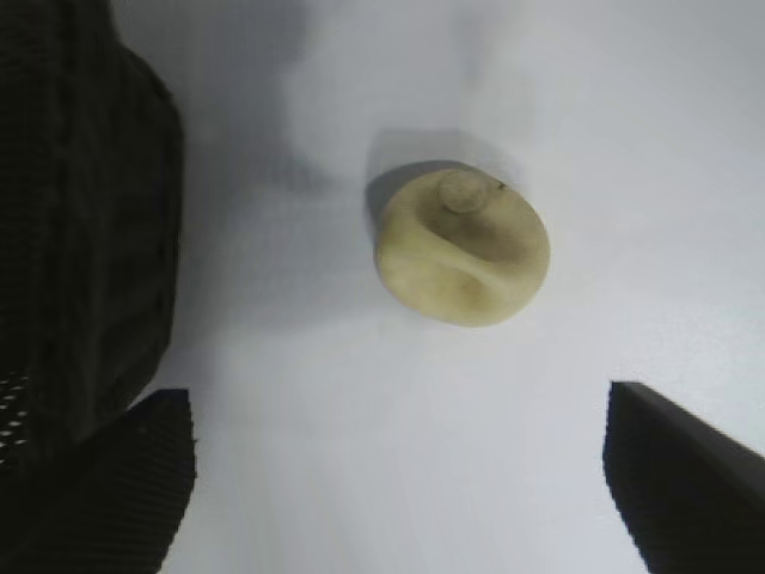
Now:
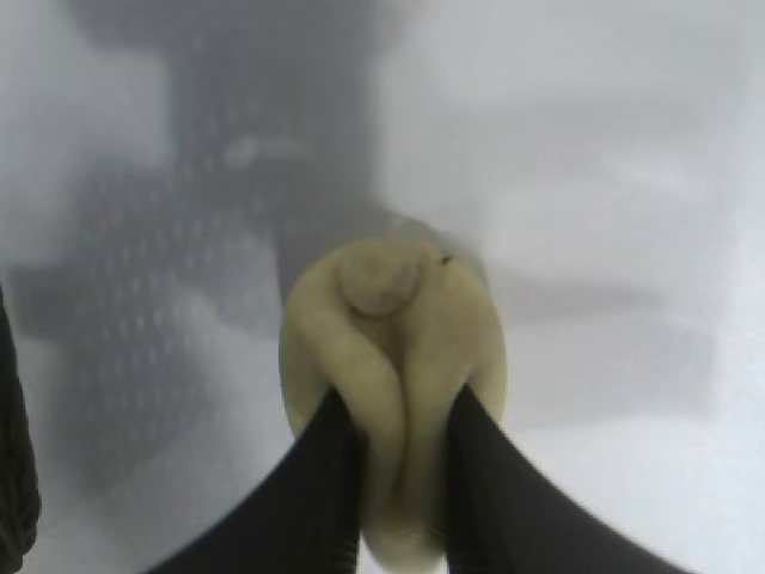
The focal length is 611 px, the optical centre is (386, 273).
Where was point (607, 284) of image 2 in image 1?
[583, 226]
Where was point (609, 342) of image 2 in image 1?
[579, 262]
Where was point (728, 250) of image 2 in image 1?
[653, 213]
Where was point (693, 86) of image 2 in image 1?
[644, 117]
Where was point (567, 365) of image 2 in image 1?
[553, 273]
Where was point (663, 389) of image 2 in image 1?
[608, 293]
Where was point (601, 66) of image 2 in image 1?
[594, 98]
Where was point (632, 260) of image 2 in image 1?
[599, 213]
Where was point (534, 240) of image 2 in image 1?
[543, 195]
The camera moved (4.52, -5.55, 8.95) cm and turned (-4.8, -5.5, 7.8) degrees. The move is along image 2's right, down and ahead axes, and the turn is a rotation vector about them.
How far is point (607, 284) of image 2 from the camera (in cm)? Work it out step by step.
Same point in image 1: (583, 226)
Lens distortion: small
With the camera's turn undone = (583, 226) rotated by (4.8, 5.5, -7.8) degrees = (640, 140)
Shift in y = 140 − 284 = -144 px
Pixels from centre = 140 − 273 = -133 px
Depth = (focal length × move down − pixels from centre × move ahead) ÷ shift = (611 × (-5.55) − (-133) × 8.95) ÷ (-144) = (-3391.05 − (-1190.35)) ÷ (-144) = -2200.7 ÷ (-144) = 15.3 cm
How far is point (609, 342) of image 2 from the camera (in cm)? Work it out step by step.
Same point in image 1: (579, 262)
Lens distortion: small
With the camera's turn undone = (579, 262) rotated by (4.8, 5.5, -7.8) degrees = (640, 178)
Shift in y = 178 − 342 = -164 px
Pixels from centre = 178 − 273 = -95 px
Depth = (focal length × move down − pixels from centre × move ahead) ÷ shift = (611 × (-5.55) − (-95) × 8.95) ÷ (-164) = (-3391.05 − (-850.25)) ÷ (-164) = -2540.8 ÷ (-164) = 15.5 cm
